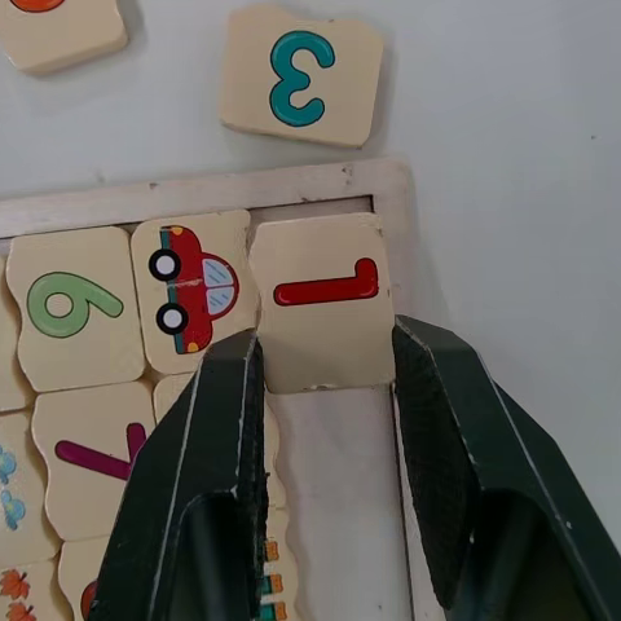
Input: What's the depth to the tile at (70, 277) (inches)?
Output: 4.4 inches
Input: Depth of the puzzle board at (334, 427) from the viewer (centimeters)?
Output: 11.9 centimeters
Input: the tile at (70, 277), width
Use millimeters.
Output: 25 millimeters
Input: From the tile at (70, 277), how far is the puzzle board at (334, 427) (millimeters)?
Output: 69 millimeters
